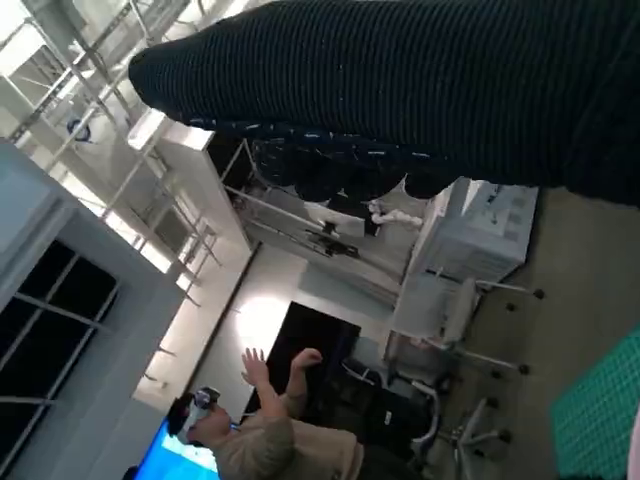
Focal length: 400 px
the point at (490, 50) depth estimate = 64mm
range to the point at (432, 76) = 67mm
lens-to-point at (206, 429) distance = 1382mm
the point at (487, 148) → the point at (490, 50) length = 15mm
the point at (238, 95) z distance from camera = 82mm
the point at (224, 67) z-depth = 81mm
